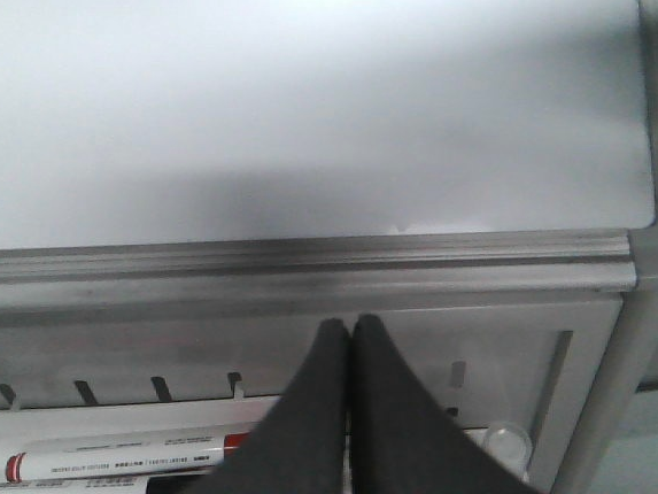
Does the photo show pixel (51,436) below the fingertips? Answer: Yes
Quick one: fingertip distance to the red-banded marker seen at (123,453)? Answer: Around 24.3 cm
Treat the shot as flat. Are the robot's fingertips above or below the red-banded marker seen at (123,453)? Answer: Above
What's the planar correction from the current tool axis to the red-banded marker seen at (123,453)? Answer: 12.3 cm to the left; 15.7 cm down
